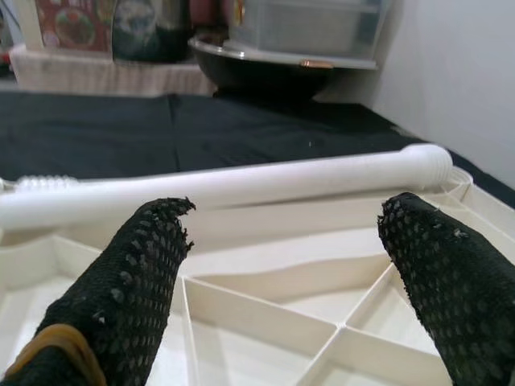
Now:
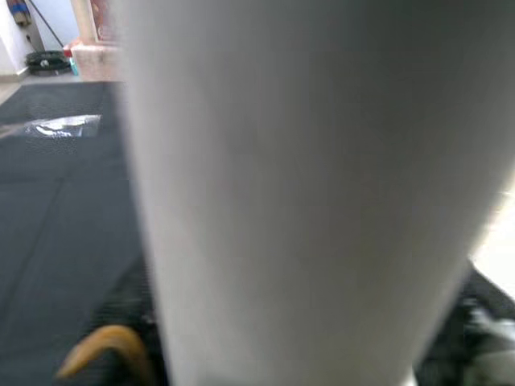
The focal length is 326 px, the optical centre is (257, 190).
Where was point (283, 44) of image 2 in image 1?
out of view
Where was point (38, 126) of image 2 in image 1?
out of view
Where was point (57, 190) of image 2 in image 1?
out of view
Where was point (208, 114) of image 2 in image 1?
out of view
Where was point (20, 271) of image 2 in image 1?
out of view
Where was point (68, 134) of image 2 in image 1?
out of view
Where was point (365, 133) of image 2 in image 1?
out of view
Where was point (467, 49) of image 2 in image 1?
out of view
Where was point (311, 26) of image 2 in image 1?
out of view
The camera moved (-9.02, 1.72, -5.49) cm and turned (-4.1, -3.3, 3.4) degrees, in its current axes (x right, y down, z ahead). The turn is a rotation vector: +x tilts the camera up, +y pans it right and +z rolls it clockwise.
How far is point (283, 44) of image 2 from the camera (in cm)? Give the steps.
Match in image 1: out of view, so can't triangulate
Depth by eye ≈ 3.8 cm
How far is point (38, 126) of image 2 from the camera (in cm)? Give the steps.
Match in image 1: out of view, so can't triangulate
Depth by eye ≈ 48.0 cm
